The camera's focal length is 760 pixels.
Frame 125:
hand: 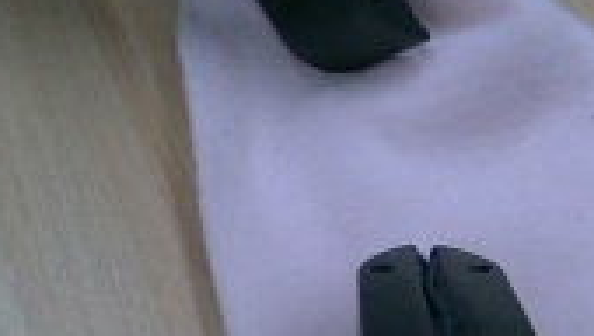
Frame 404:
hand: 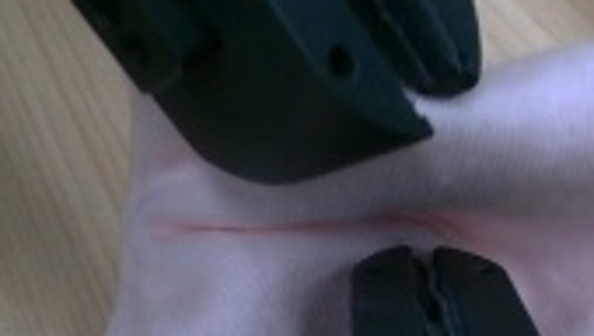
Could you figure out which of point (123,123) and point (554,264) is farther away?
point (123,123)
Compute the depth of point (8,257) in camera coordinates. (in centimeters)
12.1 cm
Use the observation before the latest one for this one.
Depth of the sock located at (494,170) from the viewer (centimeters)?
11.4 cm
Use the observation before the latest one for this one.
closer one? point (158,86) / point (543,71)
point (543,71)
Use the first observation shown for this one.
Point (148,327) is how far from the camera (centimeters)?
11.6 cm
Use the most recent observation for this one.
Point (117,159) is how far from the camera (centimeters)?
13.3 cm
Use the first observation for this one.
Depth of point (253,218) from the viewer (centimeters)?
11.1 cm
